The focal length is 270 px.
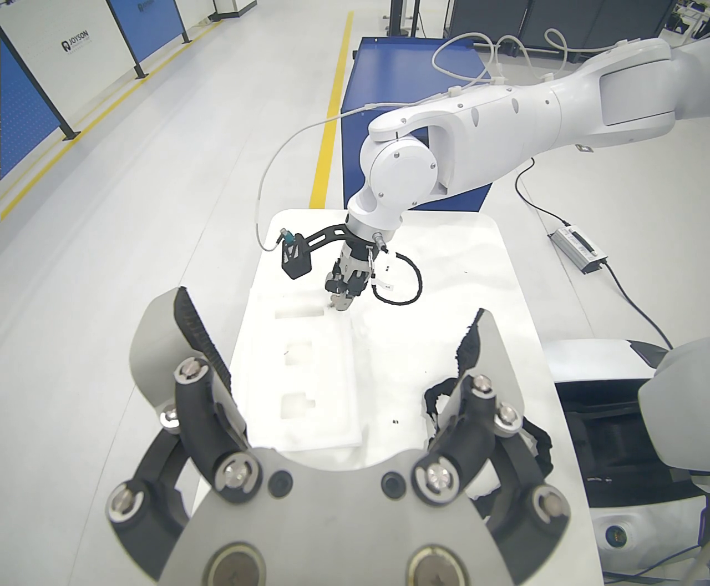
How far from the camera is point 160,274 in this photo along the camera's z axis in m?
1.394

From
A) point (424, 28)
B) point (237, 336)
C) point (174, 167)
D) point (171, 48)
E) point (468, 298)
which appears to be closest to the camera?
point (468, 298)

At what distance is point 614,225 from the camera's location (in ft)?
4.884

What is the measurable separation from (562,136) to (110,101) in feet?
14.126

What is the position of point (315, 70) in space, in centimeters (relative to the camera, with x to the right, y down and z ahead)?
(-27.1, -253.0, 284.3)

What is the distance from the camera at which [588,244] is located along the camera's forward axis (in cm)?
131.7

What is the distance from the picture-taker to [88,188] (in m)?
1.872

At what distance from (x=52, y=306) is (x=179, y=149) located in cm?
148.0

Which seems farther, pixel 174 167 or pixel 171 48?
pixel 171 48

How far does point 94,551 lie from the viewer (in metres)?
0.769

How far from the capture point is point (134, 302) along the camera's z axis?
1305mm

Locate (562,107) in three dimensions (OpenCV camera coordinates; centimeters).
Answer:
(25.0, -21.3, 27.4)

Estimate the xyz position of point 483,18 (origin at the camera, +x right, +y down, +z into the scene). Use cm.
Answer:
(168.5, -325.5, 280.4)

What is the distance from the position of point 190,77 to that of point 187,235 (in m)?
2.788

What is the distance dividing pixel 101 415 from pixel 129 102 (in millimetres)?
3402

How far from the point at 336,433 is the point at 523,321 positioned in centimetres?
43.3

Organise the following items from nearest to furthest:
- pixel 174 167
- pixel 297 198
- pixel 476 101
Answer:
pixel 476 101 < pixel 297 198 < pixel 174 167

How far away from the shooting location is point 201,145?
2.092m

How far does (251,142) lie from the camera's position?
2.080m

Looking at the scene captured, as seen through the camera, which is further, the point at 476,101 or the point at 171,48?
the point at 171,48

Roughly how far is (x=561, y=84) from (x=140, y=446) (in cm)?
145.2

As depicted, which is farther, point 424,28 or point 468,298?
point 424,28

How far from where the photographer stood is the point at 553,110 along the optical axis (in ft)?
0.905
